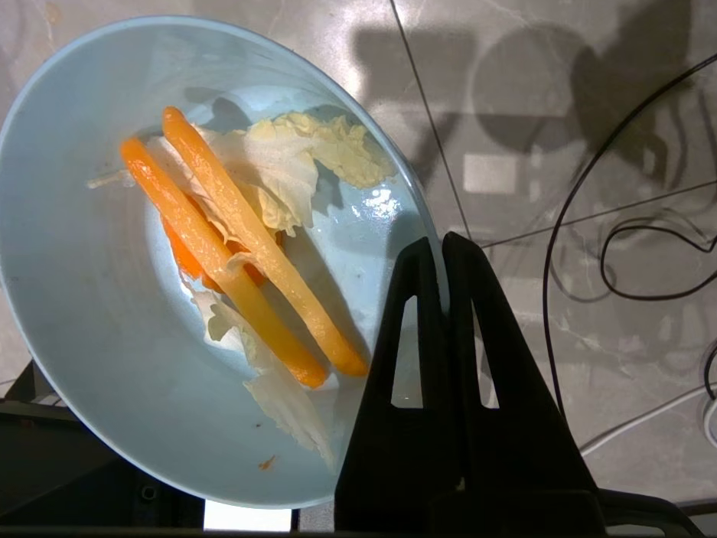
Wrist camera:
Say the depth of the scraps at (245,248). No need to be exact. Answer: Approximately 15 cm.
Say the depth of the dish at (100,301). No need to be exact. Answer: Approximately 16 cm.
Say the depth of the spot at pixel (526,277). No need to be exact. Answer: Approximately 68 cm.
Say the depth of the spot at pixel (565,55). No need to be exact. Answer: Approximately 56 cm.
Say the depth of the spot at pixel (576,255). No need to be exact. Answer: Approximately 65 cm.
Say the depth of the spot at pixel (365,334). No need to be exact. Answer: Approximately 16 cm.
